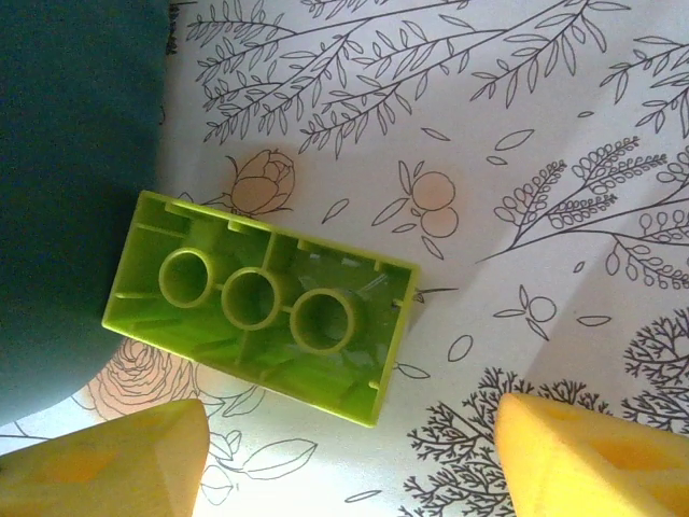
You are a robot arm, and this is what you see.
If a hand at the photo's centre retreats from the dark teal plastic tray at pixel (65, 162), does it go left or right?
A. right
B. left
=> A. right
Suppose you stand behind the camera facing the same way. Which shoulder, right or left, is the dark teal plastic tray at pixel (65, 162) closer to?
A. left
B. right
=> A. left
